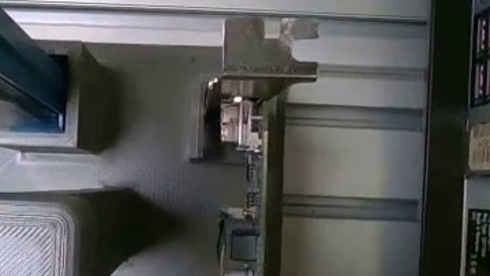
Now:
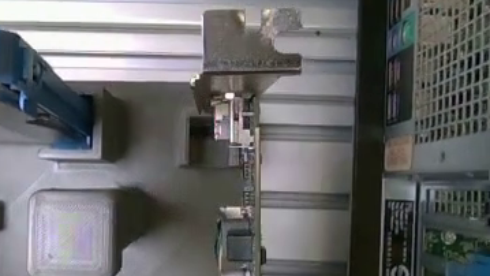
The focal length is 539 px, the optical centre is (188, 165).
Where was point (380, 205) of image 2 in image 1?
[460, 217]
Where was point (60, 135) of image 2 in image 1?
[20, 112]
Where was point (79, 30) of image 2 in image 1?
out of view
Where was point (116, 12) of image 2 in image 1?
out of view
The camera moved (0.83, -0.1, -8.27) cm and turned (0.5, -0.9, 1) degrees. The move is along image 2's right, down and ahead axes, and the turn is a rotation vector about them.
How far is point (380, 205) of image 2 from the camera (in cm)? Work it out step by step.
Match in image 1: (460, 217)
Lens distortion: small
Corrected for the turn = (460, 217) rotated by (-0.5, 0.9, -1) degrees = (472, 217)
Parallax in x = 472 − 380 = 92 px
Pixels from centre = 472 − 188 = 284 px
Depth = (focal length × move right − pixels from centre × move ahead) ÷ parallax = (539 × 0.83 − 284 × (-8.27)) ÷ 92 = (447.37 − (-2348.68)) ÷ 92 = 2796.05 ÷ 92 = 30.4 cm
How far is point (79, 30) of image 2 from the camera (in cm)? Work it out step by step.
Match in image 1: out of view, so can't triangulate
Depth ≈ 32.3 cm
